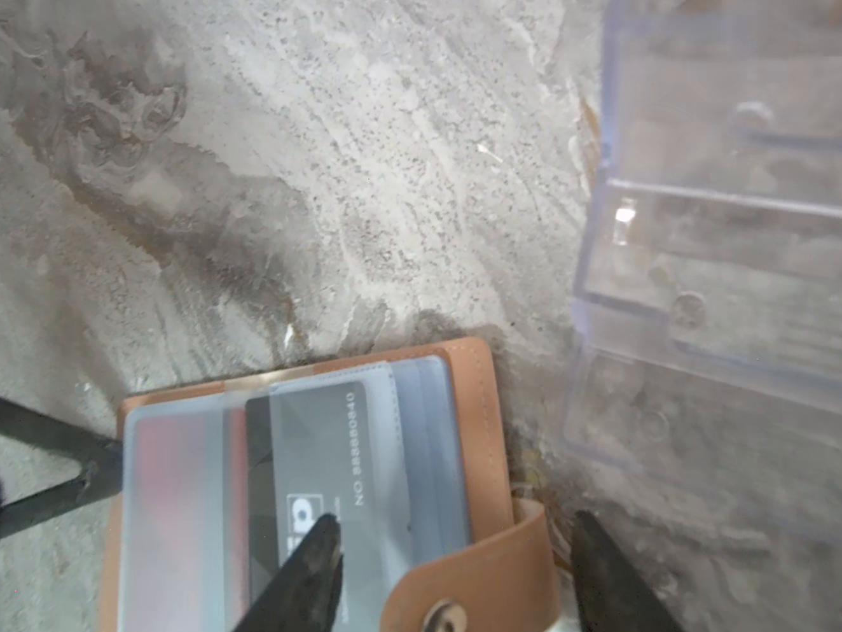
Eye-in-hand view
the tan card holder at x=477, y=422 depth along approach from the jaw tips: 29 mm
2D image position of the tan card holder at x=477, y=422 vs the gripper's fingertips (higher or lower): higher
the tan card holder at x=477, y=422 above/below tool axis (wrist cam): up 5 mm
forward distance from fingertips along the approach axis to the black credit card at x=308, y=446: 34 mm
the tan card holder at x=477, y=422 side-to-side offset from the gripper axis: right 5 mm
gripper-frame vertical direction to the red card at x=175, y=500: down
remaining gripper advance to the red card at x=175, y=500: 40 mm
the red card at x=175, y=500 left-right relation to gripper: left
